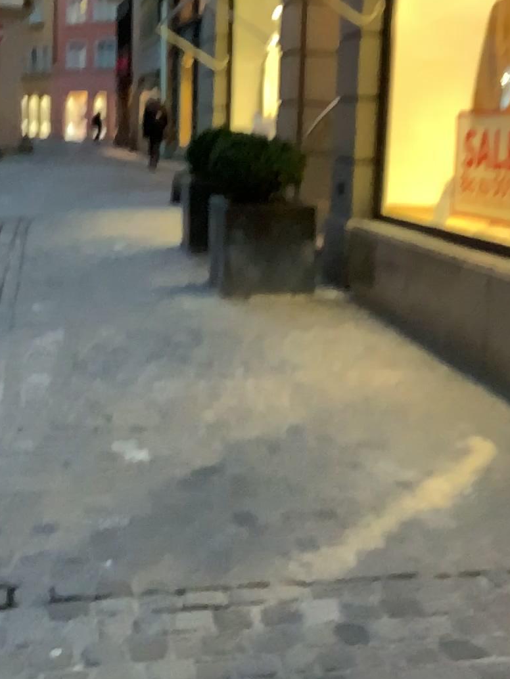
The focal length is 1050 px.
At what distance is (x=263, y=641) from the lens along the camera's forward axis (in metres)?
2.50

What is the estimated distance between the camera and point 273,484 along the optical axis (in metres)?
3.52

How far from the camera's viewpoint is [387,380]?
4.79 meters

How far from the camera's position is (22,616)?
2586 millimetres

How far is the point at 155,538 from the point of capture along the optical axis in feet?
10.1

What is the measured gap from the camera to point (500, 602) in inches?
107

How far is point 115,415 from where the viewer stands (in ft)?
13.8

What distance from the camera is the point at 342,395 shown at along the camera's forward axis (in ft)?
14.9

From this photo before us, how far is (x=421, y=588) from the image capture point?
279 centimetres
